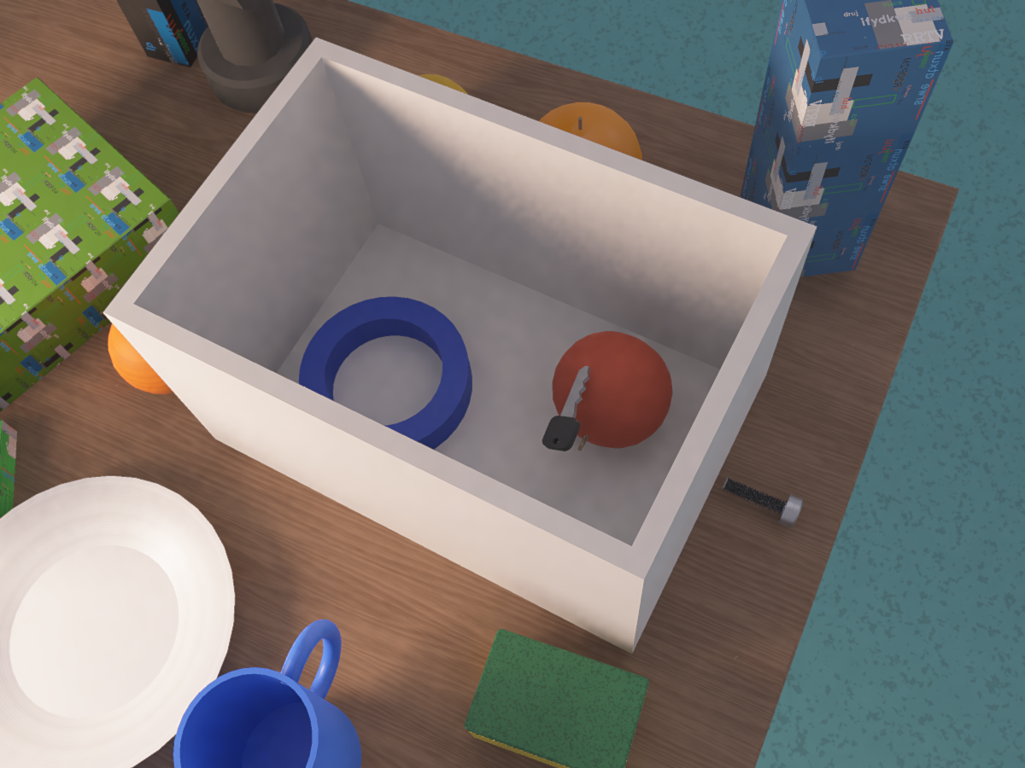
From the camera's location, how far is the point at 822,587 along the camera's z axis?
4.942ft

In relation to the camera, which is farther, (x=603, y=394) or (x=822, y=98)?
(x=603, y=394)

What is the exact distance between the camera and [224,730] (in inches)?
21.65

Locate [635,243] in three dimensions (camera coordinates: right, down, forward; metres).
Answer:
(0.070, -0.080, 0.587)

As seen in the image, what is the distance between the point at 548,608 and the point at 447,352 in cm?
17.3

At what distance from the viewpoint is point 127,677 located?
0.608m

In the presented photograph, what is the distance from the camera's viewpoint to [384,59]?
803 millimetres

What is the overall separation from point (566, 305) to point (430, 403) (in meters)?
0.120

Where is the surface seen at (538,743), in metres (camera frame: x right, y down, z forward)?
(0.014, 0.190, 0.543)

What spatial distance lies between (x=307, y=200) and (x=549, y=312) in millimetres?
175

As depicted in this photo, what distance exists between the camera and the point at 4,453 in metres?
0.665

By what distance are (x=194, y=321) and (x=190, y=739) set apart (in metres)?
0.222

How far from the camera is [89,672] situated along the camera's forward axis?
0.611 meters

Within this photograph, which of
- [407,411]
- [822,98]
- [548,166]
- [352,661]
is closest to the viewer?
[822,98]

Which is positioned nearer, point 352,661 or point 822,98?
point 822,98

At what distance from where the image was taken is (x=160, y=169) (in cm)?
77.3

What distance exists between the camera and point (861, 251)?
670mm
